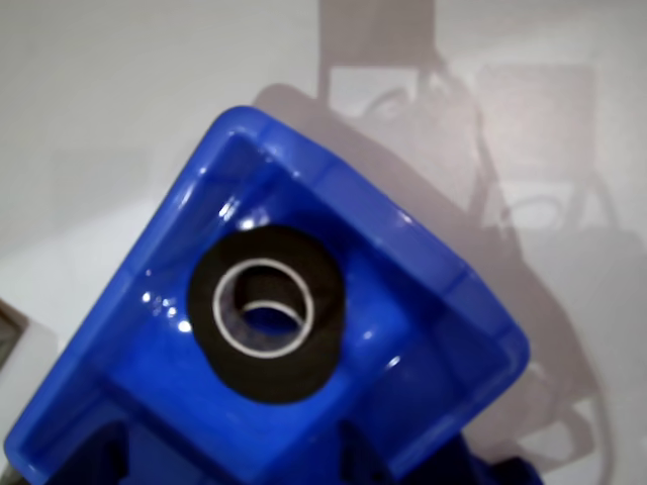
Looking through the camera, the point at column 584, row 313 is about 7 inches away.
Looking through the camera, the point at column 546, row 227 is about 7 inches away.
Looking through the camera, the point at column 471, row 180 is about 7 inches away.
Looking through the camera, the point at column 132, row 205 is about 8 inches away.
